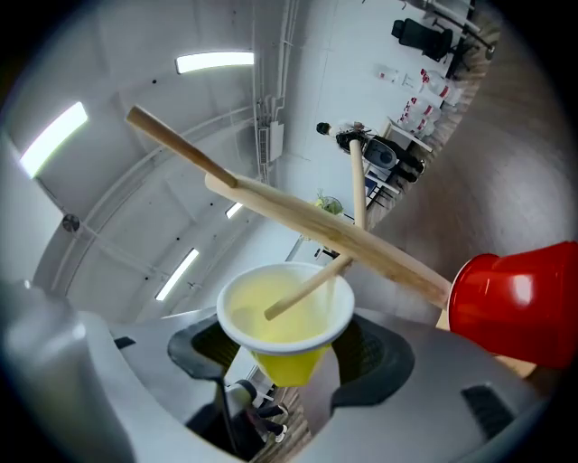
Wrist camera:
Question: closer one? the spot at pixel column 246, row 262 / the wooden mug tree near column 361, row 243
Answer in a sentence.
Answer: From the camera's viewpoint, the closer of the spot at pixel column 246, row 262 and the wooden mug tree near column 361, row 243 is the wooden mug tree near column 361, row 243.

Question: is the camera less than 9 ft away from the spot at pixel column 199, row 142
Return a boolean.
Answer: true

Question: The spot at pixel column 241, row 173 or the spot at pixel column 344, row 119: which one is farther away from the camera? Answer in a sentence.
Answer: Given the spot at pixel column 241, row 173 and the spot at pixel column 344, row 119, the farther one from the lens is the spot at pixel column 241, row 173.

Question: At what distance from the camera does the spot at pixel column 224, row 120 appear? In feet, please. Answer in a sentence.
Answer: Relative to the camera, the spot at pixel column 224, row 120 sits at a depth of 6.6 ft.

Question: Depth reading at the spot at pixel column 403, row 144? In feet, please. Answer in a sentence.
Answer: The distance between the camera and the spot at pixel column 403, row 144 comes out to 5.8 ft.

